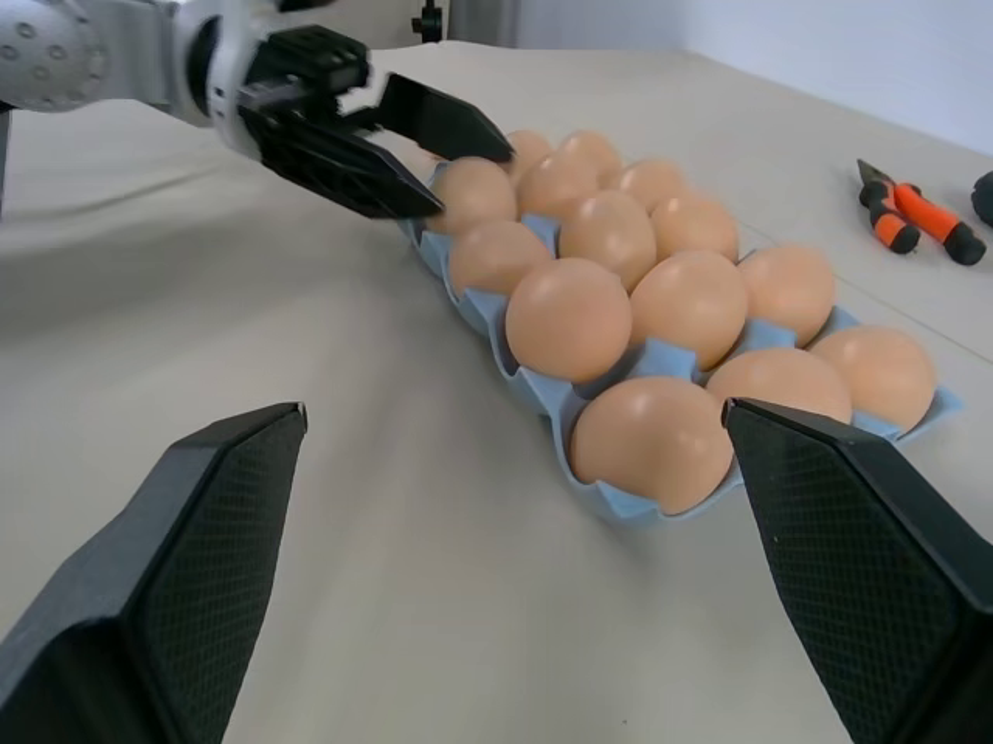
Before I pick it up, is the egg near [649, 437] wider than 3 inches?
No
